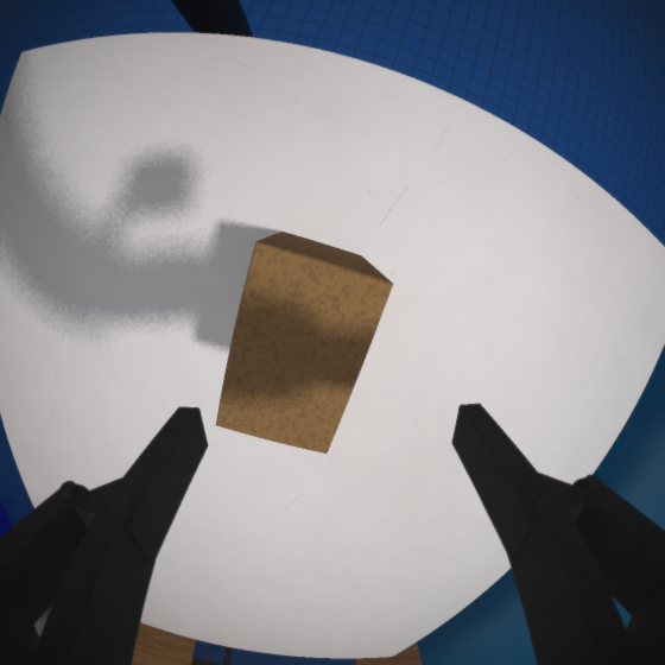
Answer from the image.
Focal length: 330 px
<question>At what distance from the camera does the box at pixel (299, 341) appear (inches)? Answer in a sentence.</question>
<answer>The box at pixel (299, 341) appears at a camera distance of 5.1 in.</answer>
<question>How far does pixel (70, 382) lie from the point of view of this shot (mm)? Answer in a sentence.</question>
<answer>Measured from the camera, pixel (70, 382) is 238 mm away.</answer>
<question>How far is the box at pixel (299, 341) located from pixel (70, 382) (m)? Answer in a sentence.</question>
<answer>distance from the box at pixel (299, 341) to pixel (70, 382) is roughly 0.260 m</answer>
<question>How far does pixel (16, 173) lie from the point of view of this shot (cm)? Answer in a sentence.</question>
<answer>Pixel (16, 173) has a depth from the camera of 16.9 cm.</answer>
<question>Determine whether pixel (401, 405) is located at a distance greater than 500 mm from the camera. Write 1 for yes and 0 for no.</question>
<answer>0</answer>
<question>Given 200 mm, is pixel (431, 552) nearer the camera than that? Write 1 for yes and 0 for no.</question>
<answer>0</answer>
